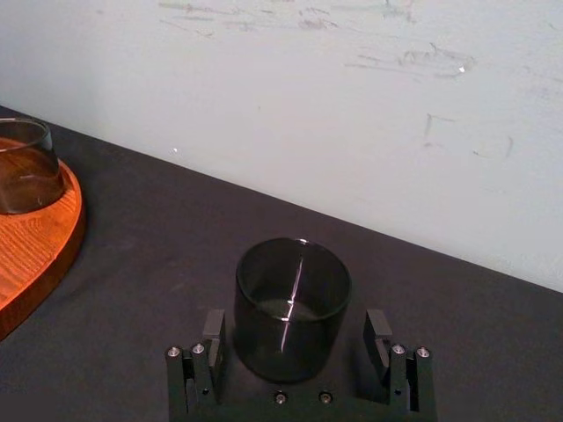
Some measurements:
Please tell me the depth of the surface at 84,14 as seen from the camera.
The surface at 84,14 appears at a camera distance of 0.37 metres.
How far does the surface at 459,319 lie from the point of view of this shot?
The camera sees the surface at 459,319 at a depth of 0.27 metres.
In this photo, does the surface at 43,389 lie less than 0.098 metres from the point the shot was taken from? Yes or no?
no
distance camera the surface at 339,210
The distance between the camera and the surface at 339,210 comes out to 0.37 metres.
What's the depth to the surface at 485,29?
Looking through the camera, the surface at 485,29 is about 0.25 metres away.
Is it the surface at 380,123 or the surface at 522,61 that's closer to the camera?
Comparing the surface at 380,123 and the surface at 522,61, the smaller distance from the camera belongs to the surface at 522,61.
